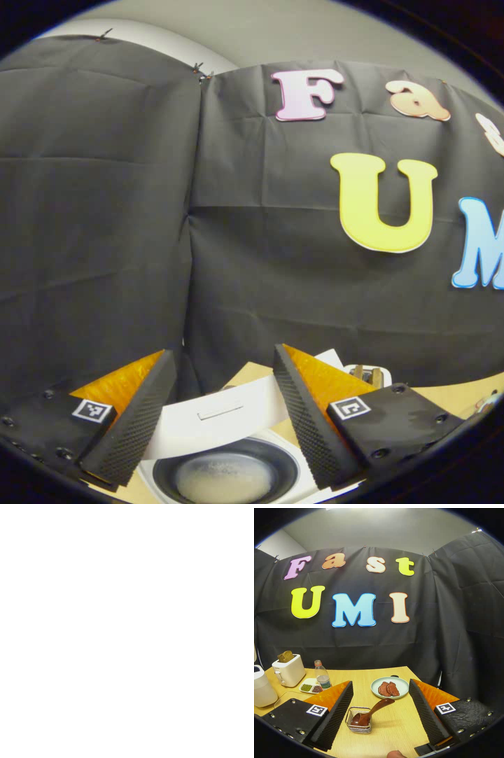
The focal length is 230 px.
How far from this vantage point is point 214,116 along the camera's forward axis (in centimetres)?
86.2

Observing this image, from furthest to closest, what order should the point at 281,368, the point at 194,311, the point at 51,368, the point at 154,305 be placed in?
1. the point at 194,311
2. the point at 154,305
3. the point at 51,368
4. the point at 281,368

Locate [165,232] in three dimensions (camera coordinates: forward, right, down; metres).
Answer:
(0.811, -0.334, -0.086)

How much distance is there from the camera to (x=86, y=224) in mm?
536

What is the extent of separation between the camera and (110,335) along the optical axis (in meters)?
0.618

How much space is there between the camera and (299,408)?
0.267 feet

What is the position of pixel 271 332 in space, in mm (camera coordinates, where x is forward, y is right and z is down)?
(783, 78, 337)

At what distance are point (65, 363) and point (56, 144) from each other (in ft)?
2.605

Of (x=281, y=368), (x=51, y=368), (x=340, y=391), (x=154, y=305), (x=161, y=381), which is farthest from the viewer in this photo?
(x=154, y=305)

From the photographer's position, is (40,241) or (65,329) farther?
(65,329)

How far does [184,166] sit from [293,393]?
95.9 centimetres

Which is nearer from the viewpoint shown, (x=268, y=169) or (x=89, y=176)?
(x=89, y=176)

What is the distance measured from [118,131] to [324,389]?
0.881 metres

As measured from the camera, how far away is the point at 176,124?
78.0 centimetres

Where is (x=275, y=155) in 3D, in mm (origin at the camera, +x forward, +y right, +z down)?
(757, 96, -406)

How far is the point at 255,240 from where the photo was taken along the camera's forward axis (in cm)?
80.3

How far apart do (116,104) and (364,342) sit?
1292mm

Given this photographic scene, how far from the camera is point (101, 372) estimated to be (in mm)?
567

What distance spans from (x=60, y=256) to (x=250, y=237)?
0.644 meters

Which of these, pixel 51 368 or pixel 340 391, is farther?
pixel 51 368

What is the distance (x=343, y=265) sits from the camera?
0.671m

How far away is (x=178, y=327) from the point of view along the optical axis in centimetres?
90.4

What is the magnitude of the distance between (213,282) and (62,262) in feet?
1.867
